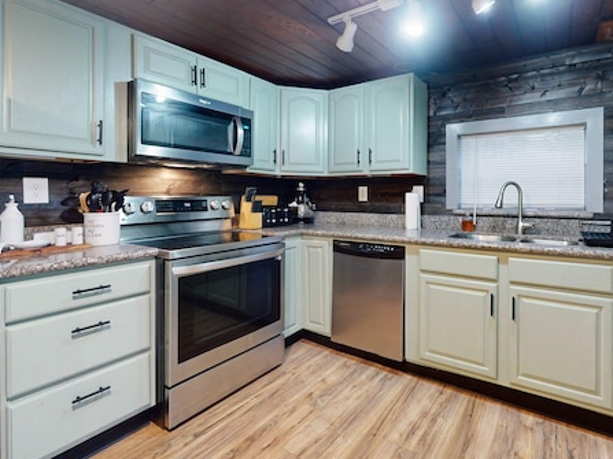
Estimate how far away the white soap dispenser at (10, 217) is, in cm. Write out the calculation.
Opposite edges: (12, 194), (12, 246)
Physical size: about 24.7 cm
Size in pixels = 246 - 194 = 52 px
Focal length: about 350 px
Depth = focal length * physical size / size in pixels = 350 * 24.7 / 52 = 166.2 cm
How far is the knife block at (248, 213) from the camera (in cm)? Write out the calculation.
Opposite edges: (255, 197), (255, 230)
Physical size: about 26.1 cm
Size in pixels = 230 - 197 = 33 px
Depth = focal length * physical size / size in pixels = 350 * 26.1 / 33 = 276.8 cm
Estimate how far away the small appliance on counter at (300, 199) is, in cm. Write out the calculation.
Opposite edges: (296, 187), (313, 221)
Physical size: about 34.5 cm
Size in pixels = sqrt((313 - 296)^2 + (221 - 187)^2) = 38 px
Depth = focal length * physical size / size in pixels = 350 * 34.5 / 38 = 317.8 cm
